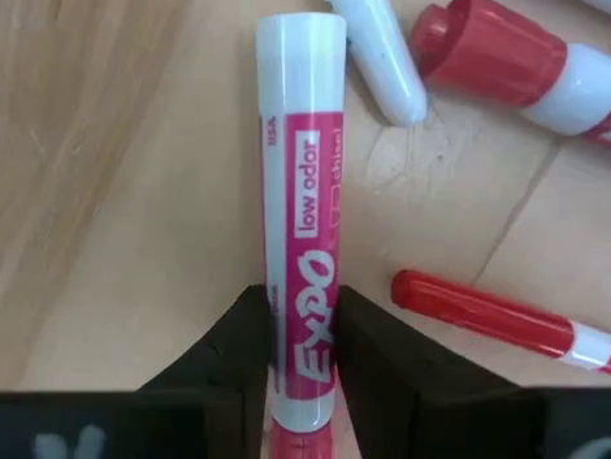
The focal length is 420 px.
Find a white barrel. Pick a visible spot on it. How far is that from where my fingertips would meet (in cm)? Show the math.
Where the fingertips would meet: pixel (300, 298), depth ≈ 10.9 cm
White barrel: pixel (303, 186), depth ≈ 8.5 cm
Forward = object depth − fingertip depth = 8.5 − 10.9 = -2.4 cm
Right of the fingertips ≈ -0.2 cm
Down from the fingertips ≈ -2.7 cm
Straight-line distance = √(forward² + right² + down²) = √((-2.4)² + (-0.2)² + (-2.7)²) = 3.6 cm
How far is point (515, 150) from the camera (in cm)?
10.0
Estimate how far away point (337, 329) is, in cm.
9.3
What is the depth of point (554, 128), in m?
0.090
